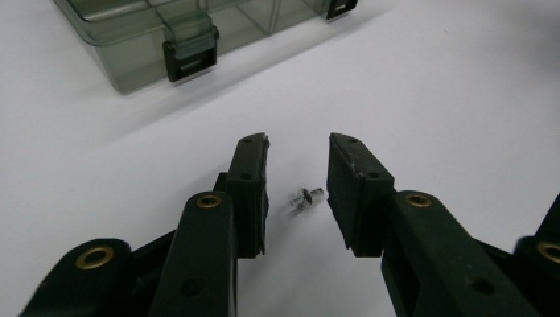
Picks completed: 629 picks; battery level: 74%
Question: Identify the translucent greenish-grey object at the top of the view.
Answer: It is a plastic storage box with dark latches.

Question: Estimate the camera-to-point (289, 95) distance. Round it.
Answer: I'd say 16 centimetres.

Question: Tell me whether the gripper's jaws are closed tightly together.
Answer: No, there is an open gap between the jaws.

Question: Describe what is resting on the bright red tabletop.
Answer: The surface is actually white or pale grey rather than red, and a small metal screw and a translucent plastic box are resting on it.

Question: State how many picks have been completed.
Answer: 629 picks

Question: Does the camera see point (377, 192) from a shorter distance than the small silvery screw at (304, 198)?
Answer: yes

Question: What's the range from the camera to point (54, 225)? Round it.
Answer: Depth: 11 centimetres.

